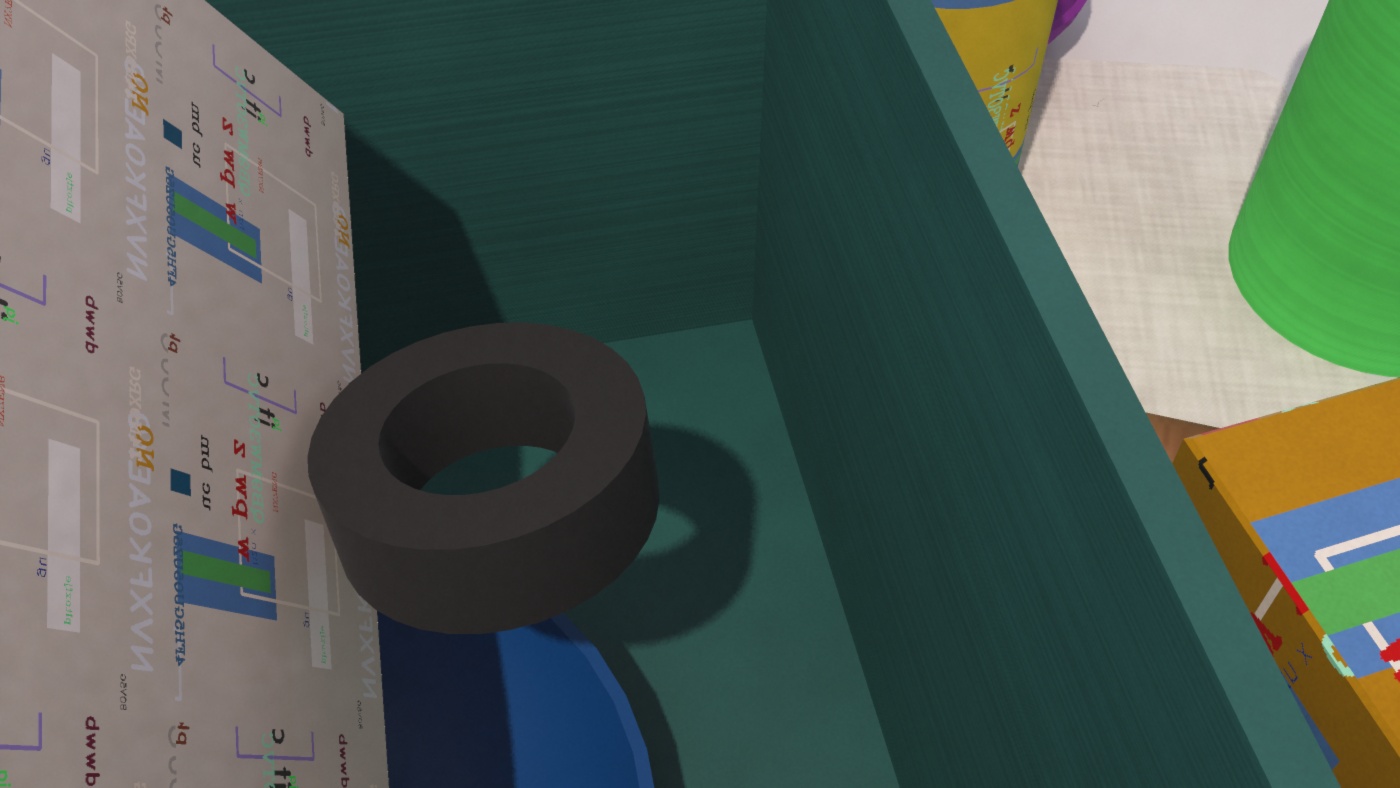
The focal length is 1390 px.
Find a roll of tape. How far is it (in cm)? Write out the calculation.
Position in the image: (505, 531)
Opposite edges: (329, 531), (648, 425)
Size in pixels = sqrt((648 - 329)^2 + (531 - 425)^2) = 336 px
Physical size: about 5.2 cm
Depth = focal length * physical size / size in pixels = 1390 * 5.2 / 336 = 21.5 cm
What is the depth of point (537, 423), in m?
0.244
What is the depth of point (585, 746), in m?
0.307
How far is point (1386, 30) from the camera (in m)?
0.340
